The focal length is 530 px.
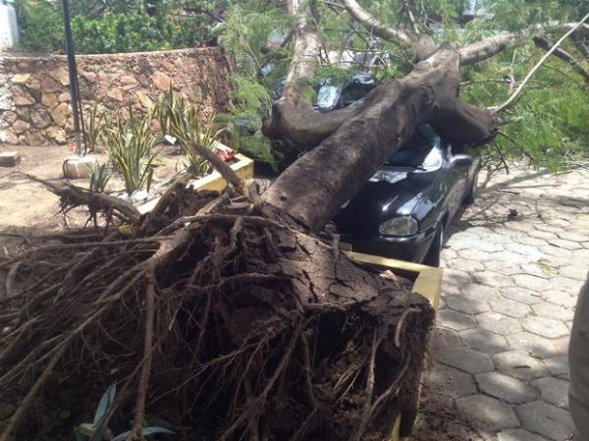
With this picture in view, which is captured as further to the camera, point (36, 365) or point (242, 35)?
point (242, 35)

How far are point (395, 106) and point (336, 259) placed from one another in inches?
78.2

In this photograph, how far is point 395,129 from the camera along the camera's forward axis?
164 inches

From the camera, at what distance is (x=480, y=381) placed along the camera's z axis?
141 inches

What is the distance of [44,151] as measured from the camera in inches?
306

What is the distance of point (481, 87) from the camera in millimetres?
6344

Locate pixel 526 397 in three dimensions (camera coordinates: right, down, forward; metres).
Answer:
(1.51, 1.15, 3.43)

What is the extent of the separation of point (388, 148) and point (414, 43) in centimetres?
225

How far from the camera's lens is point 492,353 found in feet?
12.9

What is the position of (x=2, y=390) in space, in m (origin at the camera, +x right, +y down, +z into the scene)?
(-1.27, 0.74, 2.30)

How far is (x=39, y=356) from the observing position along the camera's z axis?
2.44 meters

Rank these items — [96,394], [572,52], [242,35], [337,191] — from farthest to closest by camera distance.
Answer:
[572,52]
[242,35]
[337,191]
[96,394]

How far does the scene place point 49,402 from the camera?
2.49m

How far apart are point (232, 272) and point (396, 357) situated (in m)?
0.89

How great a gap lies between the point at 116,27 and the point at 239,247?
8314 mm

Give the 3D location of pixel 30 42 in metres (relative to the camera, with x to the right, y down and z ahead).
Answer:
(-4.55, -3.07, 9.11)

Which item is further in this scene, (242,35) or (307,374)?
(242,35)

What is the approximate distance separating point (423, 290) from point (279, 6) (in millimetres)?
5546

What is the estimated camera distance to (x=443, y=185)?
5.13 metres

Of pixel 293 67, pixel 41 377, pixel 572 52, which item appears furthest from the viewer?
pixel 572 52

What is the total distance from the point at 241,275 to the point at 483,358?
2.27 meters

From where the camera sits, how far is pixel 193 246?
270 centimetres

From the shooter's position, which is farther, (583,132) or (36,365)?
(583,132)
